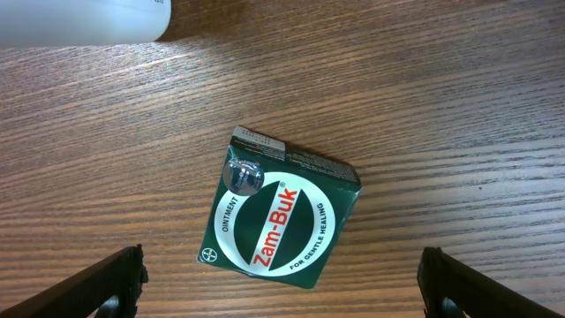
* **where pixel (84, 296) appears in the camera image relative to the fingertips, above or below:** below
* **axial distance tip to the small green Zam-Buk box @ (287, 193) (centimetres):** 3
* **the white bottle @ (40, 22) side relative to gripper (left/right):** left
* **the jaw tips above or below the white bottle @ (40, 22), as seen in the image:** below
